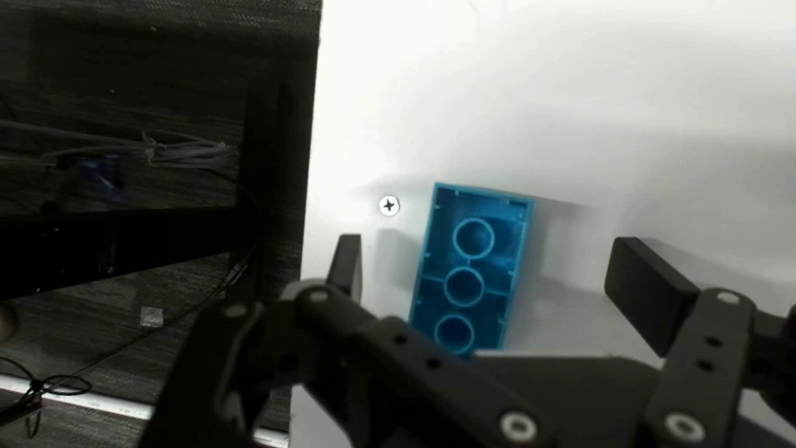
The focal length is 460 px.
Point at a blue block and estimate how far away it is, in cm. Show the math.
Position in the image: (479, 218)
Endpoints: (420, 261), (516, 281)
Size in pixels = √((516 - 420)² + (281 - 261)²) = 98 px
Physical size ≈ 3.3 cm
Distance from the camera = focal length × physical size / size in pixels = 460 × 3.3 / 98 = 15.5 cm
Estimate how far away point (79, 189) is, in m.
1.099
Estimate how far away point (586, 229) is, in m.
0.163
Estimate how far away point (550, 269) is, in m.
0.166
